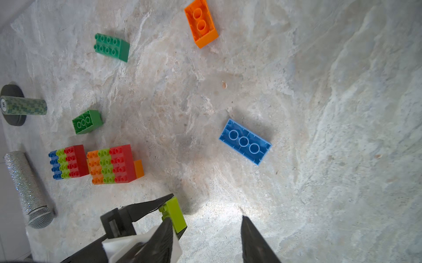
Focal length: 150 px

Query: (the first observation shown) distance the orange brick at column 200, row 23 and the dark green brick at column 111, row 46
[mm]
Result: A straight line from the orange brick at column 200, row 23 to the dark green brick at column 111, row 46 would be 183 mm long.
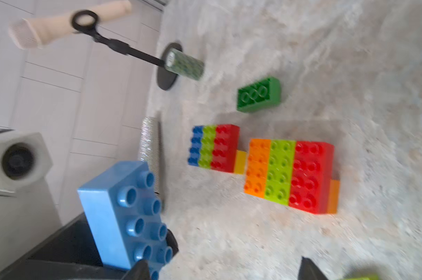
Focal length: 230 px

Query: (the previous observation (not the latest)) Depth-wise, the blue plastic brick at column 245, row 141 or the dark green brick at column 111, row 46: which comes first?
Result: Comparing the blue plastic brick at column 245, row 141 and the dark green brick at column 111, row 46, the smaller distance from the camera belongs to the blue plastic brick.
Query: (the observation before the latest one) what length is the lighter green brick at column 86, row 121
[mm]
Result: A ruler laid along the lighter green brick at column 86, row 121 would read about 71 mm.
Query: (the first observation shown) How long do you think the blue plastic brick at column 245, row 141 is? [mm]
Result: The length of the blue plastic brick at column 245, row 141 is about 65 mm.
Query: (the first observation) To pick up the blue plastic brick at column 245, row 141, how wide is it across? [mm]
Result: The width across the blue plastic brick at column 245, row 141 works out to 32 mm.
